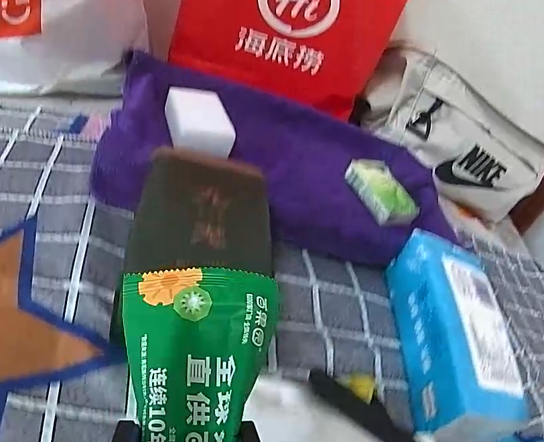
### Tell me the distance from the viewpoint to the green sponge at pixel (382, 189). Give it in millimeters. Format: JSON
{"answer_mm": 420}

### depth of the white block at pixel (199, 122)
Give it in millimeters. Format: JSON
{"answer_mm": 359}

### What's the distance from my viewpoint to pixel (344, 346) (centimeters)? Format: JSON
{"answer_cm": 28.0}

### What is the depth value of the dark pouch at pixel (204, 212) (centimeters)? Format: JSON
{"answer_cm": 22.6}

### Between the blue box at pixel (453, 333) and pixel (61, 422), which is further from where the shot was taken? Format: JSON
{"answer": "blue box at pixel (453, 333)"}

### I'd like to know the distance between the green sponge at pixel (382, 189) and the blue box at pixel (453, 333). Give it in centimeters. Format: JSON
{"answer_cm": 19.3}

